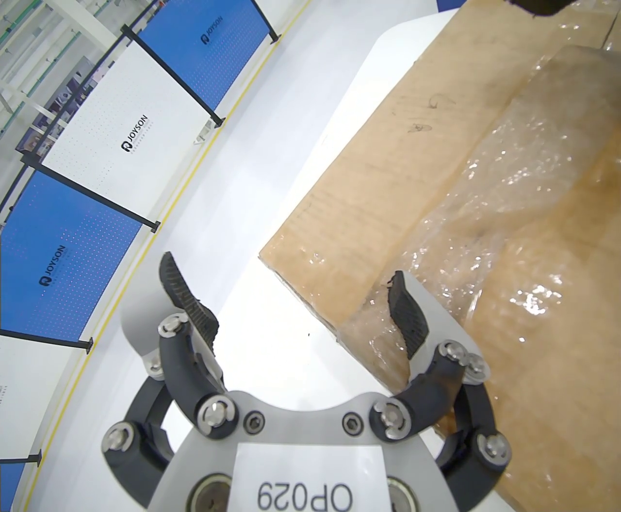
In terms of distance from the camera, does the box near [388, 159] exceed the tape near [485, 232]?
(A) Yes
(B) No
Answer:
A
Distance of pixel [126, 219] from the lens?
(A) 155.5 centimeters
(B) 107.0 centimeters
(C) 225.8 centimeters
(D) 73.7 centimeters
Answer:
C
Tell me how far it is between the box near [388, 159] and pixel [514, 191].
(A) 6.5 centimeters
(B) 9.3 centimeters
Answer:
A
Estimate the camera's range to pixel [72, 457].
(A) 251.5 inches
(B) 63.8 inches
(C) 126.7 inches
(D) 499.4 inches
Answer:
B
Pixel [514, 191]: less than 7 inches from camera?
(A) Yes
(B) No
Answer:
A
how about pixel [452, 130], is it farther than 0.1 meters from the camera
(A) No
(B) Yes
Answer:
B
